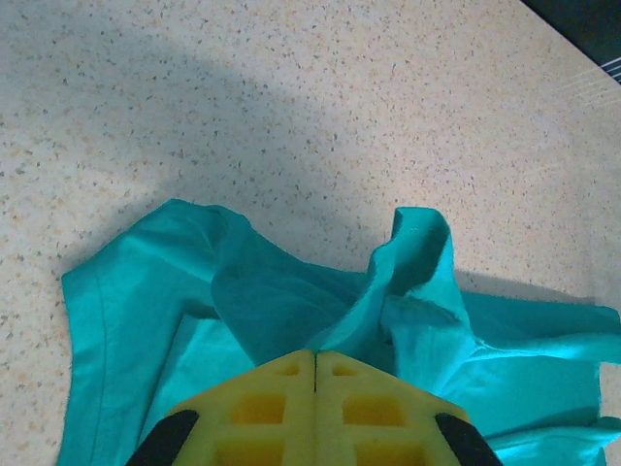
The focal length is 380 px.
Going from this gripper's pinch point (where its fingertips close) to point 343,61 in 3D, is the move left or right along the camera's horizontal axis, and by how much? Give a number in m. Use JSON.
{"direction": "right", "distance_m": 0.026}

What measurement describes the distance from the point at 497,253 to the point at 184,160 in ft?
1.076

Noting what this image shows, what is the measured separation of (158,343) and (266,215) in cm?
10.9

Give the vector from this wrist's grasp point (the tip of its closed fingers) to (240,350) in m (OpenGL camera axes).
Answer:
(-0.047, -0.043, -0.153)

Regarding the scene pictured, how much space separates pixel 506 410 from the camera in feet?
1.259

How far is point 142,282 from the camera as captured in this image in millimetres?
223

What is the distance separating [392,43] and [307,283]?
24.4cm

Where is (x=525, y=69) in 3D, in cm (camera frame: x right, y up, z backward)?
(26.3, 20.0, -45.8)

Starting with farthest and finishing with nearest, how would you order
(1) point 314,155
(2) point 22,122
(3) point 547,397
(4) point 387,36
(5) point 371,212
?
(3) point 547,397
(4) point 387,36
(5) point 371,212
(1) point 314,155
(2) point 22,122

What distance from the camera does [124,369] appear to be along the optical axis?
0.217 meters

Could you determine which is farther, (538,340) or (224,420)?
(538,340)

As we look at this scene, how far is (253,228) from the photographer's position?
26.6 centimetres

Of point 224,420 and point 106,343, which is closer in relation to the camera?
point 224,420

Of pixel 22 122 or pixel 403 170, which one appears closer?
pixel 22 122

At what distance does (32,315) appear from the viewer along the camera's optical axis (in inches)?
7.86

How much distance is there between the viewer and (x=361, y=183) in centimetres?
31.7

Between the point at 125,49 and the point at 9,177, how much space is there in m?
0.102

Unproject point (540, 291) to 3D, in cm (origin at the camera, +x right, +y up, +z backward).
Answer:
(26.8, -6.9, -43.5)

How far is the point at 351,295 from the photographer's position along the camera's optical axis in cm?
27.3

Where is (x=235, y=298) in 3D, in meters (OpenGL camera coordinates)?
(-0.038, -0.034, -0.192)

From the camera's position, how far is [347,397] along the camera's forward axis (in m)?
0.070

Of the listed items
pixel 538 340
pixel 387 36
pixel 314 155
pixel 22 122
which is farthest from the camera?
pixel 538 340

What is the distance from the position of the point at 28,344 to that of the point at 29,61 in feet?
0.507

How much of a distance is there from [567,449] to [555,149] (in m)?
0.355

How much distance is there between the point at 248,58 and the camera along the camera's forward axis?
0.275 m

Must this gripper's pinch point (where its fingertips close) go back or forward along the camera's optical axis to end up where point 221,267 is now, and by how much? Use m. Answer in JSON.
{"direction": "forward", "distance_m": 0.120}

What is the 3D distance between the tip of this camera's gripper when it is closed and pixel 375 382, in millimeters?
23
